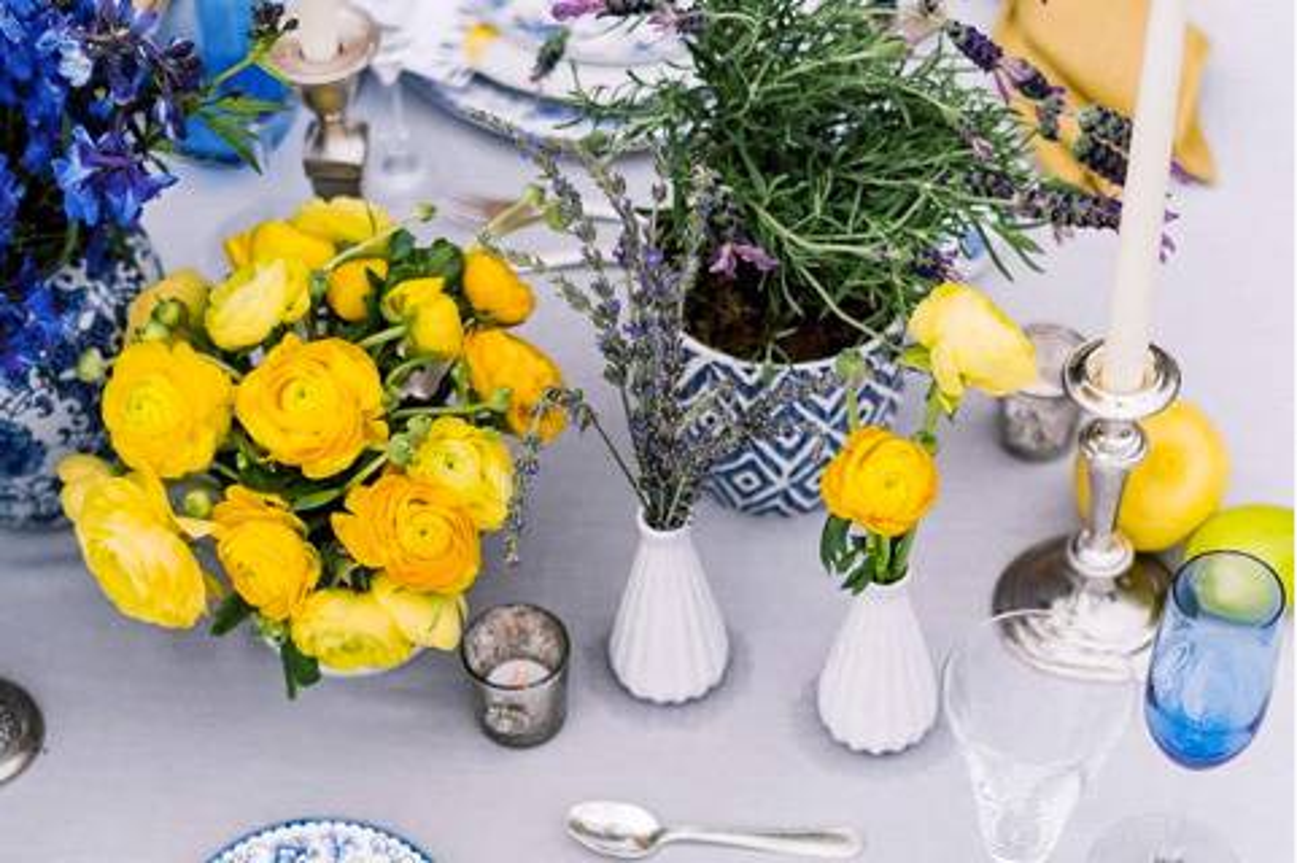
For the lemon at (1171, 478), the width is 0.07m.
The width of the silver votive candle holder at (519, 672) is 0.05m.
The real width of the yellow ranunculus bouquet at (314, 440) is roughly 0.25m.
